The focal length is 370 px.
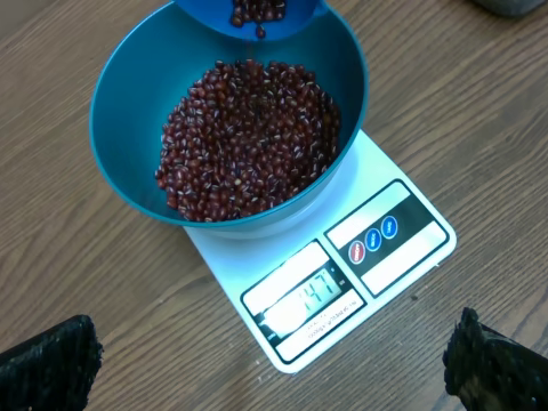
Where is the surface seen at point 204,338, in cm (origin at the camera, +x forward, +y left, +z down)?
(27.1, 5.0, 9.7)

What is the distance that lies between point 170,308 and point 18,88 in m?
0.301

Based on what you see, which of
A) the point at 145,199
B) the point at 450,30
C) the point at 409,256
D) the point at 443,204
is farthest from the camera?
the point at 450,30

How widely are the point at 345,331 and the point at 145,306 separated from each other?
153 millimetres

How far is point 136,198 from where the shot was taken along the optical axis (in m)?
0.217

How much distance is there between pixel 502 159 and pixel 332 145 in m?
0.140

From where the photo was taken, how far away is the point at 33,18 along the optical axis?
0.429 meters

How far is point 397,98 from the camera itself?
1.017 feet

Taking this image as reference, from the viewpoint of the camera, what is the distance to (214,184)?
250 millimetres

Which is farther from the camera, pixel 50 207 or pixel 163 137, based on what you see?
pixel 50 207

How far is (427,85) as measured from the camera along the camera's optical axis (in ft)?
1.016

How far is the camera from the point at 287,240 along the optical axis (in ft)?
0.862

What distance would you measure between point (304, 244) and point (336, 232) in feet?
0.079

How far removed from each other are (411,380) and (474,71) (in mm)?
250

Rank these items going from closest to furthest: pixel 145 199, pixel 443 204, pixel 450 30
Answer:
pixel 145 199
pixel 443 204
pixel 450 30

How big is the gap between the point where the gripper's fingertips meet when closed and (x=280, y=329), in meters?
0.160

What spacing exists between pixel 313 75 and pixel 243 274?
0.151 meters

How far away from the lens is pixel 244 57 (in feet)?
0.935

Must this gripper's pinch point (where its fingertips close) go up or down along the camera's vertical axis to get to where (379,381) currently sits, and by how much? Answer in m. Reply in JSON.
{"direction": "down", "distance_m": 0.082}

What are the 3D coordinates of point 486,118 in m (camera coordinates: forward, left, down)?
(0.290, -0.169, -0.069)

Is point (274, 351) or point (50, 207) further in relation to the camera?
point (50, 207)

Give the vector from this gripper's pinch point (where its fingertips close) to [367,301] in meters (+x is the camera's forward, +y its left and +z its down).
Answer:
(0.151, -0.061, 0.030)

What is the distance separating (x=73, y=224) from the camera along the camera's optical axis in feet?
1.063

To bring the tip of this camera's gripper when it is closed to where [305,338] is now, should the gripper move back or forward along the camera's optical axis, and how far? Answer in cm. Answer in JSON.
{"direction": "forward", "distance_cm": 14.9}

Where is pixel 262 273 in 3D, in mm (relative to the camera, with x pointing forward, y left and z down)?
(259, 8, 47)

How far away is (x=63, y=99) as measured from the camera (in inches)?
14.85

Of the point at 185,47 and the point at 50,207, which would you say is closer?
the point at 185,47
